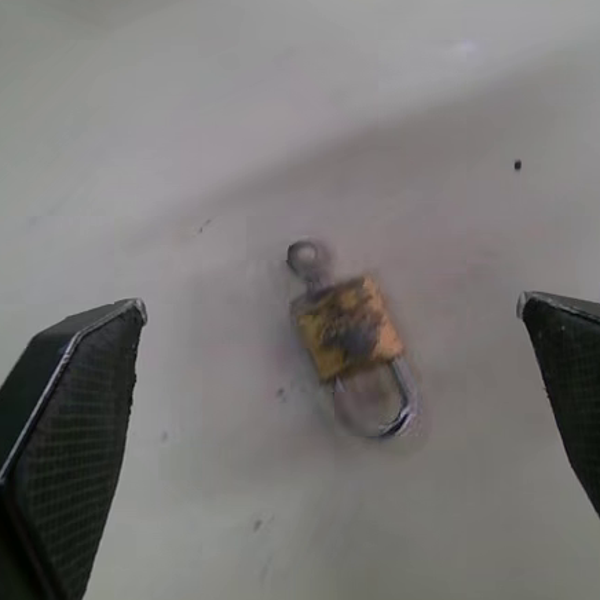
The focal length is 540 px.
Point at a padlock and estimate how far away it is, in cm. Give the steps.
Location: (350, 337)
Edge pixels: (310, 353), (390, 320)
Apparent size = √((390 - 310)² + (353 - 320)²) = 87 px
Physical size ≈ 2.0 cm
Distance from the camera = focal length · physical size / apparent size = 540 · 2.0 / 87 = 12.4 cm
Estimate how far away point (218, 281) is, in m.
0.140
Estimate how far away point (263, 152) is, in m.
0.153
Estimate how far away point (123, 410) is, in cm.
8.6
